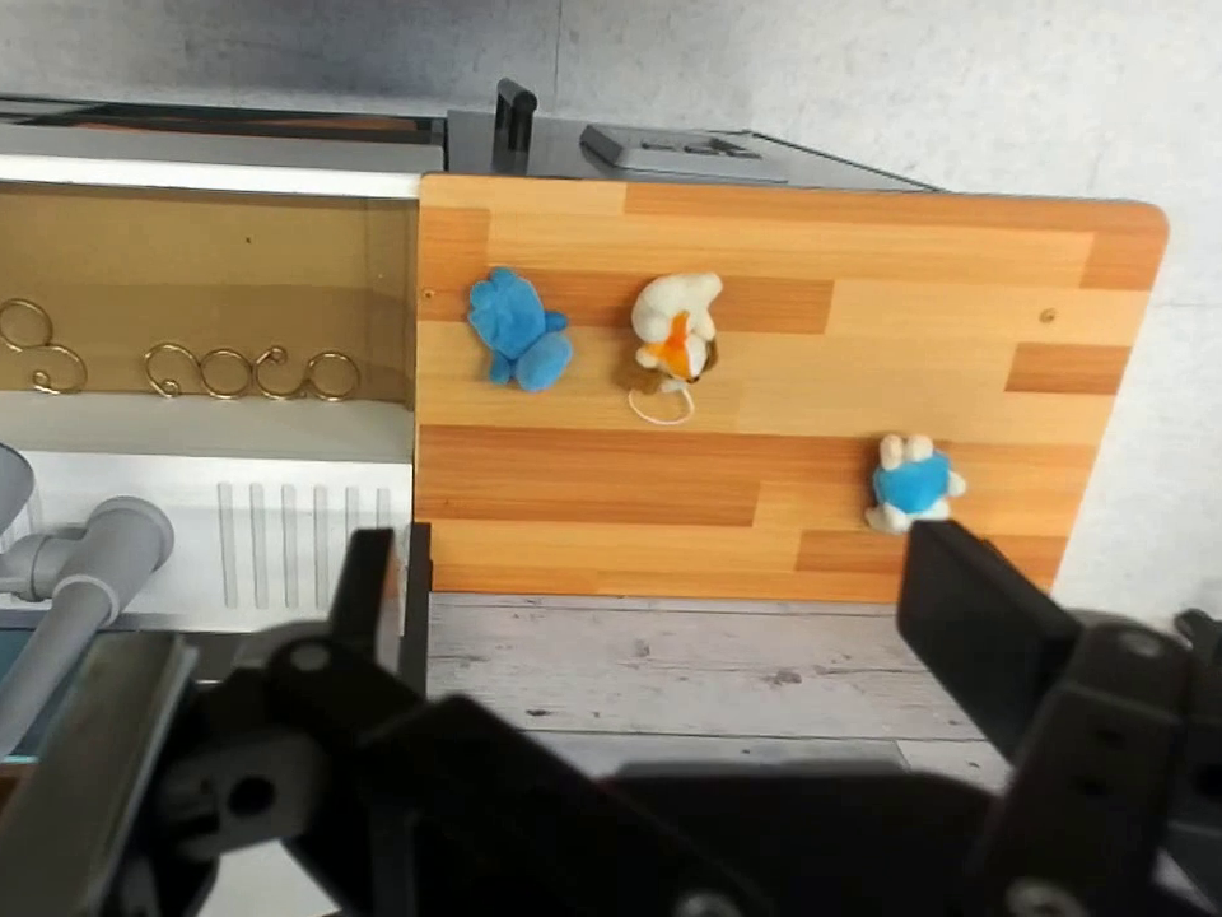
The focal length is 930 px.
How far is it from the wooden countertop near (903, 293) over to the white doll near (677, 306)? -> 13.1 cm
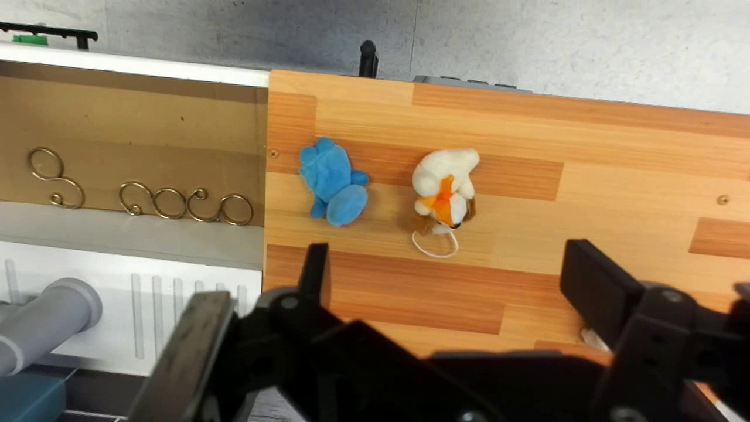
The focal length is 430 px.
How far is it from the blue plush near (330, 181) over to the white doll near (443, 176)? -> 8.7 cm
